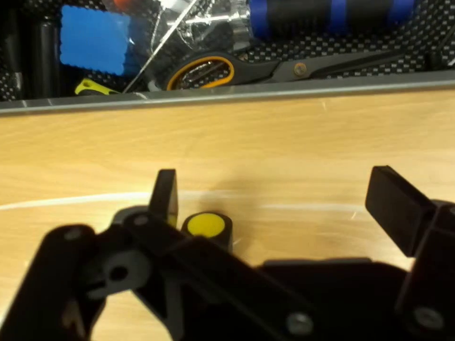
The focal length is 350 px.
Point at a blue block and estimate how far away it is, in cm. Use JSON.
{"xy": [97, 31], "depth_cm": 22.7}
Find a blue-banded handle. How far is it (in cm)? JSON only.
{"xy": [282, 18], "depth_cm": 23.1}
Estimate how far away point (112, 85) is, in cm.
25.5
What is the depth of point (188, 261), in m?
0.086
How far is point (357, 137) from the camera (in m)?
0.192
